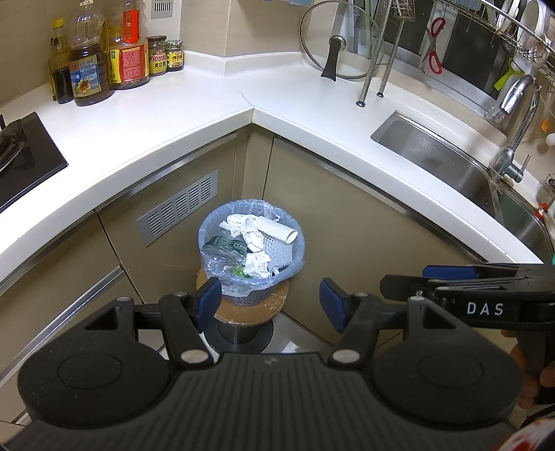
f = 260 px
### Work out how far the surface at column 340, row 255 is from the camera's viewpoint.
roughly 645 mm

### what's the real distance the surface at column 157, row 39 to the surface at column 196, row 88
roughly 242 mm

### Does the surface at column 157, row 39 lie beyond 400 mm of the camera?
yes

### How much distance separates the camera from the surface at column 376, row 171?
roughly 450 mm

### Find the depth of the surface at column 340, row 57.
roughly 868 mm

